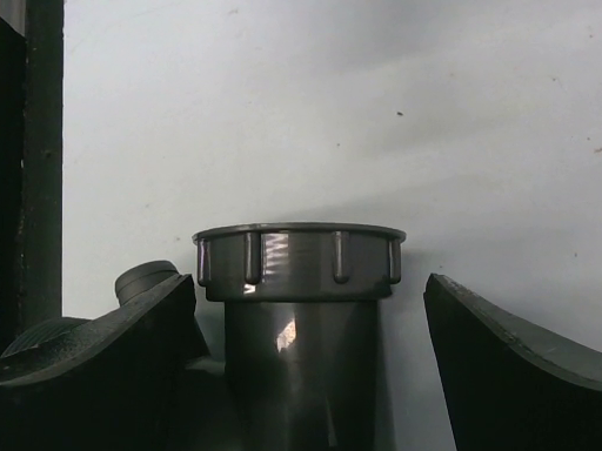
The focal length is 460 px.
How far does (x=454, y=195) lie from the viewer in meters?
0.18

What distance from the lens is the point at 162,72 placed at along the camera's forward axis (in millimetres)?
232

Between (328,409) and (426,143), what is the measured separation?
120 mm

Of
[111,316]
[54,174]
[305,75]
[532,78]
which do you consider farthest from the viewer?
[54,174]

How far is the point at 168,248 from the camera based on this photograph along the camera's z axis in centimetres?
20.4

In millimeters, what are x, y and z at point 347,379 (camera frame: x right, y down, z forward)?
(13, 42, 124)

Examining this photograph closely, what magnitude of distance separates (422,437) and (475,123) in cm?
12.6

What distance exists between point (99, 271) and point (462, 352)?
0.529ft

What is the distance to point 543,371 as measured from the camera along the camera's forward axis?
0.07m

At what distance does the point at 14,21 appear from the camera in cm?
27.7

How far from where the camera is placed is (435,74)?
0.666 ft

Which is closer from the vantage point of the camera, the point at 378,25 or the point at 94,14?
the point at 378,25

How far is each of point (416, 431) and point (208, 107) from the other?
16.7 centimetres

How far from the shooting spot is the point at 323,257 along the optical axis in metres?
0.12

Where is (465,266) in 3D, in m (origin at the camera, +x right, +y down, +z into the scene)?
(0.064, 0.016, 0.176)

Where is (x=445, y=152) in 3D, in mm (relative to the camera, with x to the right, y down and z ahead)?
(60, -31, 192)

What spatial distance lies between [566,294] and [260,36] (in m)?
0.18

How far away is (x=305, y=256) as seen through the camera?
0.12 metres

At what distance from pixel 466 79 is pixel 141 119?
6.02 inches

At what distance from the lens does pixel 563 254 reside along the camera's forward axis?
0.17 m

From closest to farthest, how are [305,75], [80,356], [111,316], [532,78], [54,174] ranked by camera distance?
[80,356] → [111,316] → [532,78] → [305,75] → [54,174]

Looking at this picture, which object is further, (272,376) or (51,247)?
(51,247)
